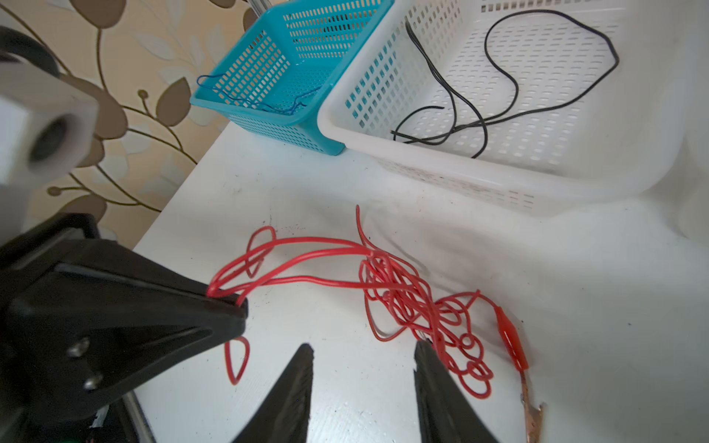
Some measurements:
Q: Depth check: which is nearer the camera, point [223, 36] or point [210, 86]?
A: Point [210, 86].
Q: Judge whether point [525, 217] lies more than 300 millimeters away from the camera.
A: No.
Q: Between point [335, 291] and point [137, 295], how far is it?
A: About 191 millimeters.
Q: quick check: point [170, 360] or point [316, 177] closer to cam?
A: Point [170, 360].
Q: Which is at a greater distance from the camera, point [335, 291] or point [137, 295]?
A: Point [335, 291].
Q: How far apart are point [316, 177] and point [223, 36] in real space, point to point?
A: About 500 millimeters.
